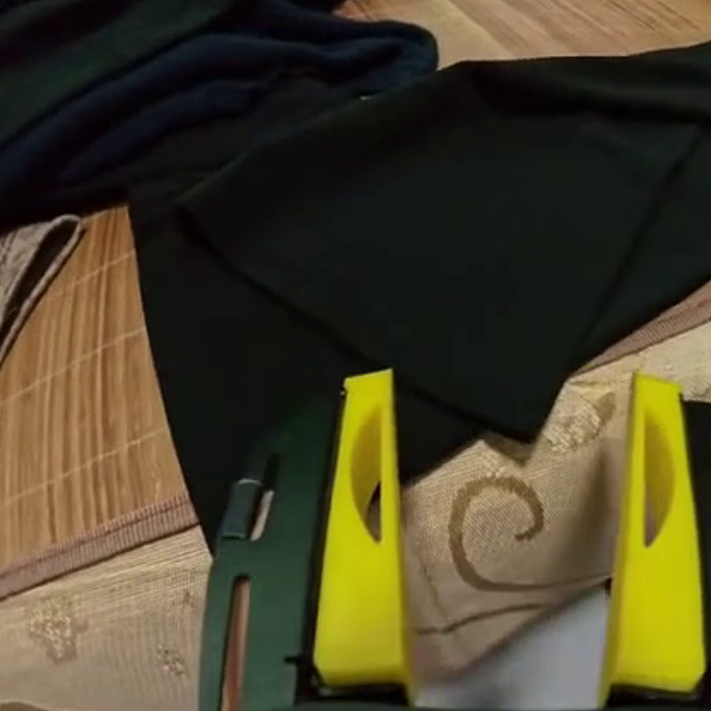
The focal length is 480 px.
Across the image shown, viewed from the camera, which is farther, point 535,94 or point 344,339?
point 535,94

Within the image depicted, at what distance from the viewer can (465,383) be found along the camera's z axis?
31.7 centimetres

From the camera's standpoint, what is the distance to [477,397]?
311mm

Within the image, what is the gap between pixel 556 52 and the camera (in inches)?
22.99

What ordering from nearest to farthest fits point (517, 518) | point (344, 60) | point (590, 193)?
point (517, 518)
point (590, 193)
point (344, 60)

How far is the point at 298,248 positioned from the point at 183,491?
0.668 ft

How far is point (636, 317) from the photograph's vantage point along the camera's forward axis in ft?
1.06

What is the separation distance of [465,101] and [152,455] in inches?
17.11

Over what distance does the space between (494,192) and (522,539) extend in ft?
0.96

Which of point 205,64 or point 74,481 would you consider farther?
point 205,64

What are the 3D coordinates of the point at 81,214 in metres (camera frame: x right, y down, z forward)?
(-0.318, -0.157, 0.508)

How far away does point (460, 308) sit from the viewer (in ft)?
1.14

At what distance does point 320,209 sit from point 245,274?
0.09 m

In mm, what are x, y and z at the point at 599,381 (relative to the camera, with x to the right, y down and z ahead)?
(170, 18, 307)

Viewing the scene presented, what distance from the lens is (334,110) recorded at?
1.467ft

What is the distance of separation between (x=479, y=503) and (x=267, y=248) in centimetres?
26.0

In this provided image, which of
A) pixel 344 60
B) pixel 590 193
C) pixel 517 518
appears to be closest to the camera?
pixel 517 518

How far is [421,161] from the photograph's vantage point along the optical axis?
43.6cm

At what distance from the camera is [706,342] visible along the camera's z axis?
307mm

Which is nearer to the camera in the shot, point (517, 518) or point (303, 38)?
point (517, 518)

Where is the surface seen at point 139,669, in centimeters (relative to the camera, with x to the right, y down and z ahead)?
(-17.3, 21.7, 29.8)

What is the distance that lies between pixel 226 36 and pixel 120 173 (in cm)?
19.2

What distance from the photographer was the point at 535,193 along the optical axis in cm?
39.7
